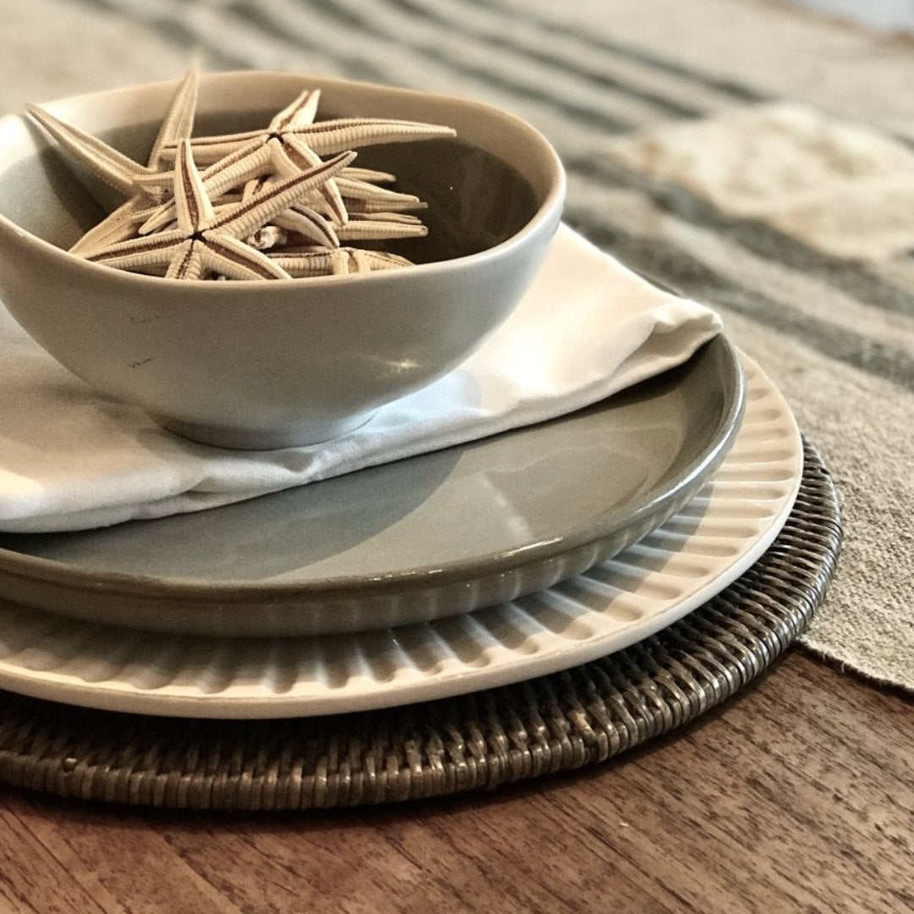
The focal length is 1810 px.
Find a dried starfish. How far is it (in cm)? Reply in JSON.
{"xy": [316, 134], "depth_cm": 47.3}
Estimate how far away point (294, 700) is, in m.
0.378
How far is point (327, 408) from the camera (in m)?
0.422
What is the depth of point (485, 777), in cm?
38.3
